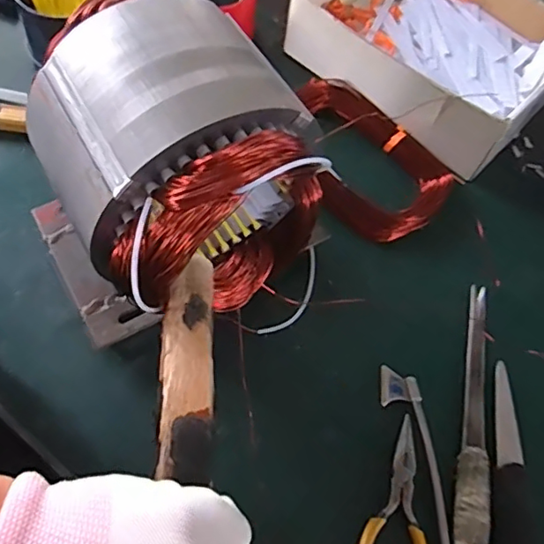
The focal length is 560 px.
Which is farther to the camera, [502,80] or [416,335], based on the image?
[502,80]

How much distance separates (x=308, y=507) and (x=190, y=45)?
0.298 m

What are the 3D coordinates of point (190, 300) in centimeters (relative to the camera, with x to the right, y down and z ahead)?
(-4.8, 1.6, 31.9)

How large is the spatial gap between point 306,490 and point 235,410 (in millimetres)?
70

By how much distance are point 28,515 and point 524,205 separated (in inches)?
18.52

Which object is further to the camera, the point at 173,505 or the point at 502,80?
the point at 502,80

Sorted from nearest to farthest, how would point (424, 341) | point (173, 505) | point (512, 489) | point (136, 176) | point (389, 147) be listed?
point (173, 505), point (136, 176), point (512, 489), point (424, 341), point (389, 147)

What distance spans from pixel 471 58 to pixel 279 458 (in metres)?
0.421

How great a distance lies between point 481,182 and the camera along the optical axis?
527 mm

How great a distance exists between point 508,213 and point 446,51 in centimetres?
17.6

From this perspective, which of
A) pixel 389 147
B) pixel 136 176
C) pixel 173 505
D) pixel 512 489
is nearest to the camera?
pixel 173 505

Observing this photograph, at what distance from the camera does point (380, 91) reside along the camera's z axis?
53.7 centimetres

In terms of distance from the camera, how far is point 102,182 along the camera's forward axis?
27.7 cm

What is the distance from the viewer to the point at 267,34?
600 millimetres

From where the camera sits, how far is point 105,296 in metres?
0.406

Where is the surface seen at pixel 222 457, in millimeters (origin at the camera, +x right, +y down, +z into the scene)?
(-34, 124, 385)

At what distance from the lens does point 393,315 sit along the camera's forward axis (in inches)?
18.03

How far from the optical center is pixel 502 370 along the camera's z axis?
1.434 ft

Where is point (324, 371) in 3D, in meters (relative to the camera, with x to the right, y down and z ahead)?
(0.039, 0.075, 0.434)

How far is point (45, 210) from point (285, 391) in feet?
0.772

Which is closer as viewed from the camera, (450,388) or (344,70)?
(450,388)

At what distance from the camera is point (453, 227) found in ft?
1.644

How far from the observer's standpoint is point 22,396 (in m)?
0.402
